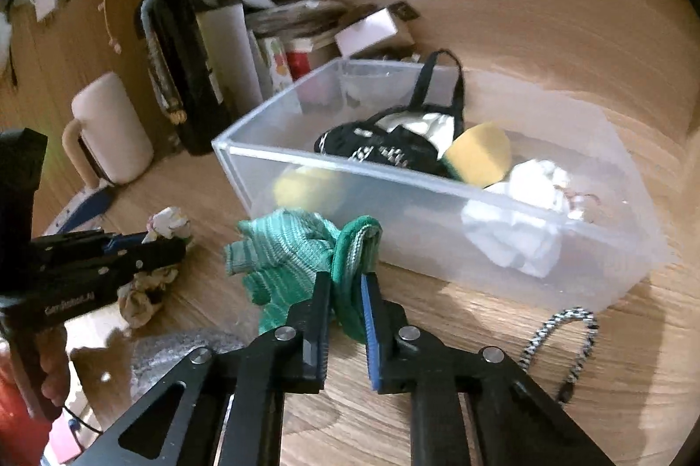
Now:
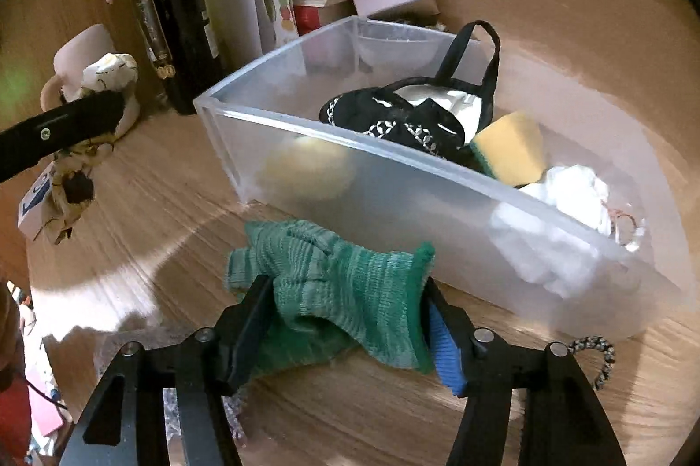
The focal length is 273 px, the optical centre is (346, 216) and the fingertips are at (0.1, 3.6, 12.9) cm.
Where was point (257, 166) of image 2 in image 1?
[266, 193]
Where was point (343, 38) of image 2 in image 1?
[331, 79]
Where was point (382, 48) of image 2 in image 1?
[365, 84]
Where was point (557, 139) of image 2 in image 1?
[529, 142]
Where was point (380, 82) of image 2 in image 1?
[365, 114]
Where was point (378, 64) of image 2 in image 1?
[363, 98]
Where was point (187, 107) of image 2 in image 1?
[200, 148]
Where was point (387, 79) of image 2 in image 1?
[371, 111]
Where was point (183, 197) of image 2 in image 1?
[201, 224]
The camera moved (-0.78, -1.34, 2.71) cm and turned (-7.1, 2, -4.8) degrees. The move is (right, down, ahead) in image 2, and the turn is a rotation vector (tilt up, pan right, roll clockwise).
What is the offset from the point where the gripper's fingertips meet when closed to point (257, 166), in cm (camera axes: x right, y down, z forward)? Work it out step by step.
In image 1: (266, 193)
Lens distortion: small
Corrected for the turn = (266, 193) rotated by (7.1, -2, 4.8) degrees = (258, 151)
Disparity in y = 151 − 166 = -15 px
Pixels from centre = 151 − 216 = -65 px
Depth = (focal length × move down − pixels from centre × move ahead) ÷ disparity = (273 × (-1.34) − (-65) × 2.71) ÷ (-15) = (-365.82 − (-176.15)) ÷ (-15) = -189.67 ÷ (-15) = 12.6 cm
Right of the camera ≈ -4.3 cm
Down from the camera ≈ -2.5 cm
From the fingertips = (right, down, depth) − fingertips = (-4.3, -2.5, 12.6) − (0.1, 3.6, 12.9) = (-4.4, -6.1, -0.3) cm
Between the fingers? no
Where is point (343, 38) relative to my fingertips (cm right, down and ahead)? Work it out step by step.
In image 1: (331, 79)
Lens distortion: too large to triangulate
Estimated depth ≈ 16.3 cm
Right of the camera ≈ -0.2 cm
Down from the camera ≈ -12.5 cm
From the fingertips = (right, down, depth) − fingertips = (-0.2, -12.5, 16.3) − (0.1, 3.6, 12.9) = (-0.3, -16.1, 3.4) cm
Between the fingers? no
